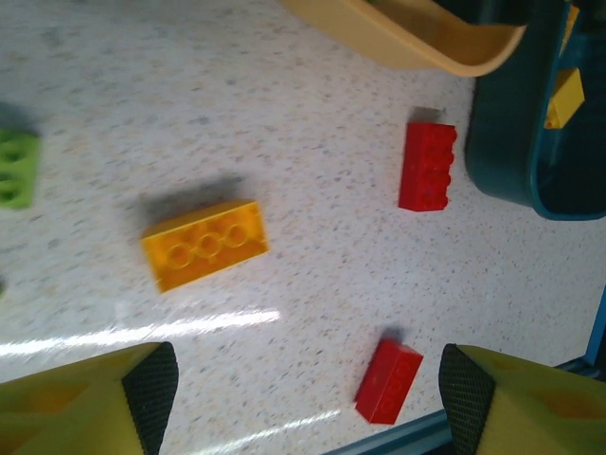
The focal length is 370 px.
**Question:** What is the depth of the green brick at (20,147) relative to the red lego at (428,151), as seen from the camera: farther or closer?
**Answer:** closer

**Question:** Picture the camera frozen in place: which way must the green brick at (20,147) move to reach the horizontal centre of the image?
**Answer:** right

**Question:** Which direction, right or left, gets the red lego at (428,151) over to the green brick at (20,147)?
**Answer:** left

**Question:** To avoid the green brick at (20,147), does the gripper need to move down or up in the image?
**Answer:** down

